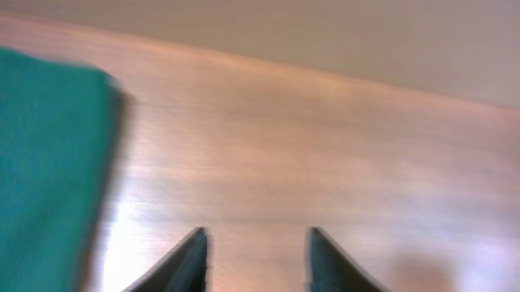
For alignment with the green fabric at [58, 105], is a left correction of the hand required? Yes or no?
yes
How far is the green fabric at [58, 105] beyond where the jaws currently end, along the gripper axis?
Estimated 181 mm.
